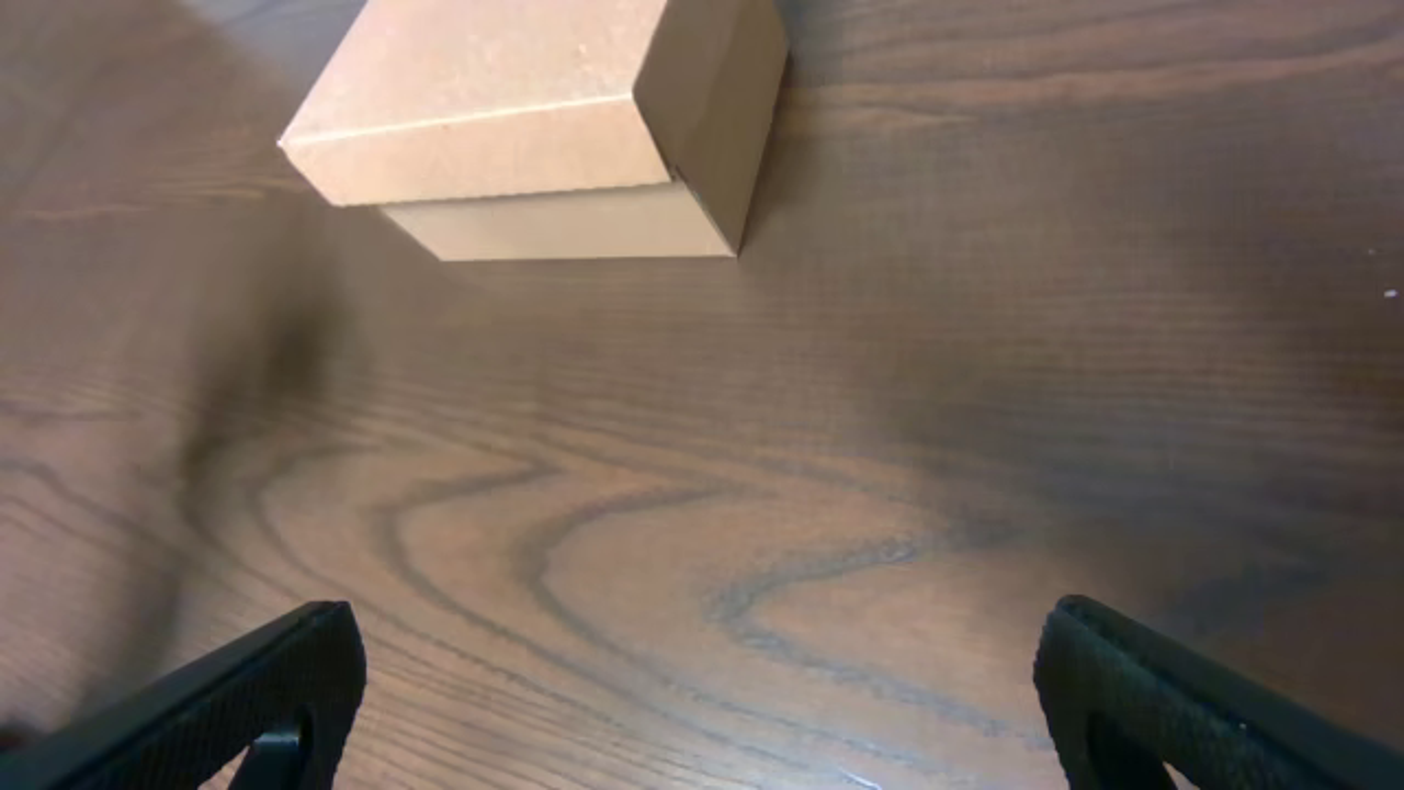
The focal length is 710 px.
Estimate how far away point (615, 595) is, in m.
0.29
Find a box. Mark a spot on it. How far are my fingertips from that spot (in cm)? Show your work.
Where the fingertips would meet: pixel (694, 653), depth ≈ 9.5 cm
Box: pixel (542, 123), depth ≈ 27.0 cm
Forward = object depth - fingertip depth = 27.0 - 9.5 = 17.5 cm
Right of the fingertips ≈ -5.8 cm
Down from the fingertips ≈ -13.7 cm
Distance = sqrt(forward^2 + right^2 + down^2) = sqrt(17.5^2 + (-5.8)^2 + (-13.7)^2) = 23.0 cm
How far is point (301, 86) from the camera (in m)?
0.59
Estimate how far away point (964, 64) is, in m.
0.33
